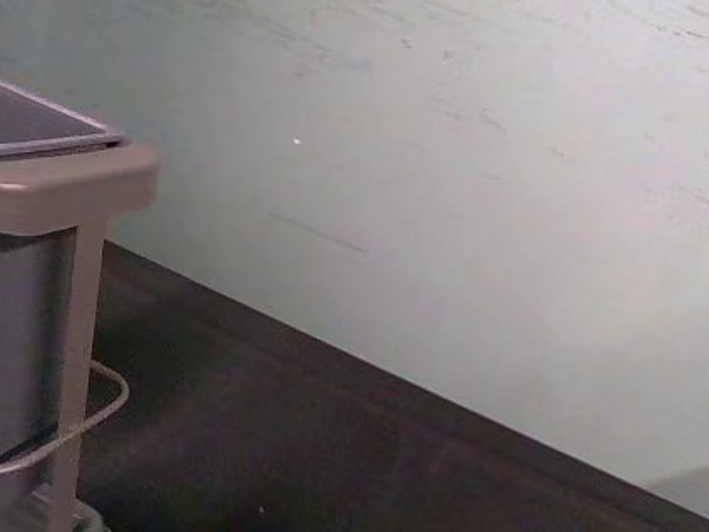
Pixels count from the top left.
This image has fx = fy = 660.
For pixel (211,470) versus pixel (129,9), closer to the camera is pixel (211,470).
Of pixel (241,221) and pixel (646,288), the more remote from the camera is pixel (241,221).
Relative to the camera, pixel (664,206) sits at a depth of 61.3 centimeters.
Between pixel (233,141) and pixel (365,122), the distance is 16.0 centimeters.
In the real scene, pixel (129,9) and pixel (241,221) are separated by 25.9 centimeters, point to point.
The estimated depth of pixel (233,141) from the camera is 76.2 centimeters.
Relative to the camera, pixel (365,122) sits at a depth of 69.9 centimeters.
